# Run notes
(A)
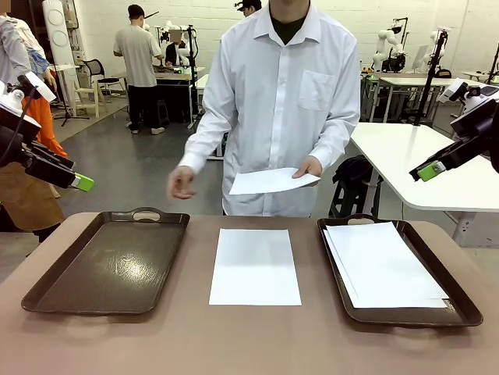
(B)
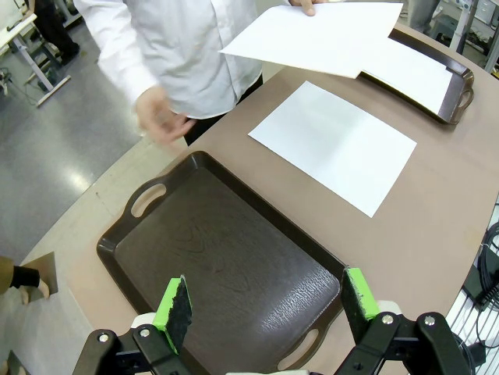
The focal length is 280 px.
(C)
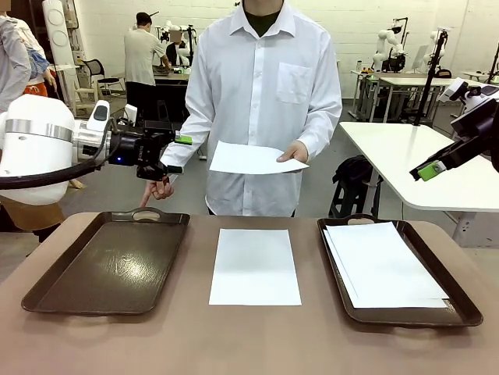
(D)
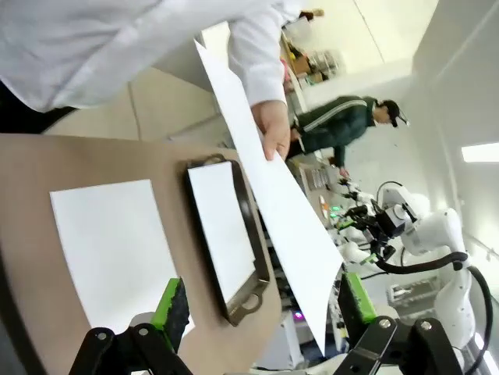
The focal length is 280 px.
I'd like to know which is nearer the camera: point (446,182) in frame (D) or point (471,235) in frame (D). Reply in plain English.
Of point (446,182) in frame (D) and point (471,235) in frame (D), the shallower in depth is point (471,235) in frame (D).
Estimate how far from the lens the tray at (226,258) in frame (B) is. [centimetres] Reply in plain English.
The distance between the camera and the tray at (226,258) in frame (B) comes out to 46.0 cm.
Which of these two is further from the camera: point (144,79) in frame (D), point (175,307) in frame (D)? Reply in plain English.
Looking at point (144,79) in frame (D) and point (175,307) in frame (D), the one further back is point (144,79) in frame (D).
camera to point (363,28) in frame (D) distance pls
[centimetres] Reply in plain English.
The z-distance from the camera to point (363,28) in frame (D) is 393.9 cm.
